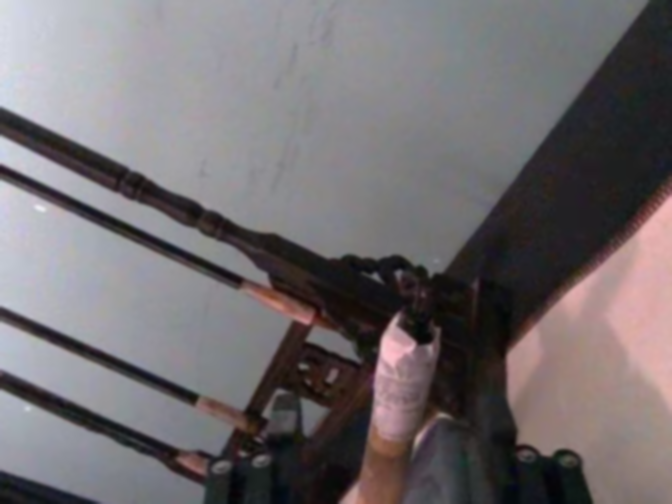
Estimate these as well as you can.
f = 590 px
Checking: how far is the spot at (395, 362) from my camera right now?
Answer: About 14.1 cm.
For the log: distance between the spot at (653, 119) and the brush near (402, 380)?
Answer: About 19.6 cm.
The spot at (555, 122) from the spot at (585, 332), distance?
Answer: About 19.5 cm.
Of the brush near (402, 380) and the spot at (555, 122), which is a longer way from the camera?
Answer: The spot at (555, 122).
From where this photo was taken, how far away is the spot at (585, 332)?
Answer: About 23.3 cm.
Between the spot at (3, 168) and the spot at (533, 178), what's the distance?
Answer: About 30.3 cm.
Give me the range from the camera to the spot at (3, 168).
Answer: About 28.2 cm.
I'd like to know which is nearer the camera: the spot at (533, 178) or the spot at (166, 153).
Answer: The spot at (533, 178).
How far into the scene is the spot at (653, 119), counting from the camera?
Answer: About 25.8 cm.
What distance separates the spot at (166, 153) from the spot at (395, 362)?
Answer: About 39.4 cm.
